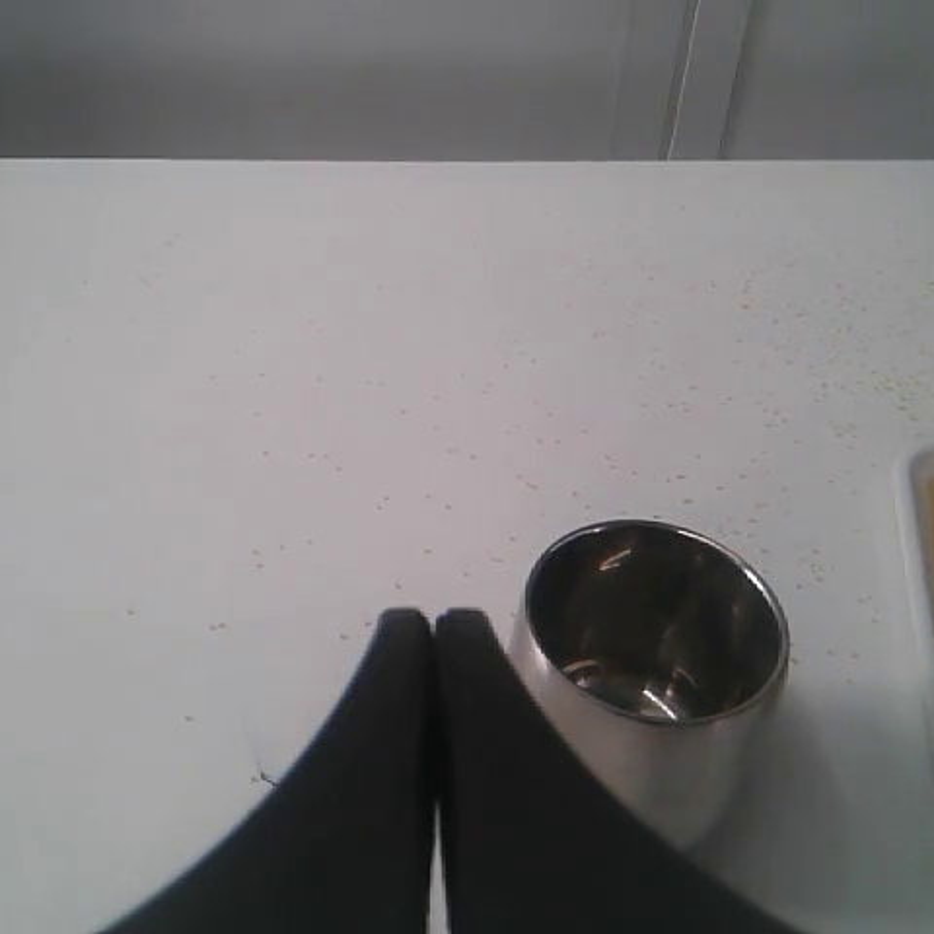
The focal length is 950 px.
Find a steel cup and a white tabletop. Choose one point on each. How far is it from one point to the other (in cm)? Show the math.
Steel cup: at (654, 645), depth ≈ 28.9 cm
White tabletop: at (189, 390), depth ≈ 44.0 cm
Difference across the image ≈ 19.4 cm
Depth difference = 44.0 - 28.9 = 15.1 cm
Total distance = √(difference across the image² + depth difference²) = √(19.4² + 15.1²) = 24.6 cm
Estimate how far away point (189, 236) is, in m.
0.561
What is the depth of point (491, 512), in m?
0.376
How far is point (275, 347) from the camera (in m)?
0.469
